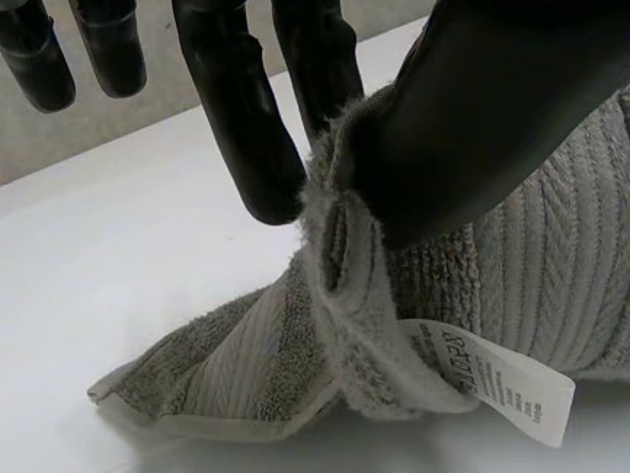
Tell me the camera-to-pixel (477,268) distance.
15.0 centimeters
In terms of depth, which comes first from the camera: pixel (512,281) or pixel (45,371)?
pixel (512,281)
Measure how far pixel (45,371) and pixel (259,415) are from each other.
17.0 centimeters
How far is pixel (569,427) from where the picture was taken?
19.9 centimeters
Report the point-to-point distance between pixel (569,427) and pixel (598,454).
1.4 centimeters
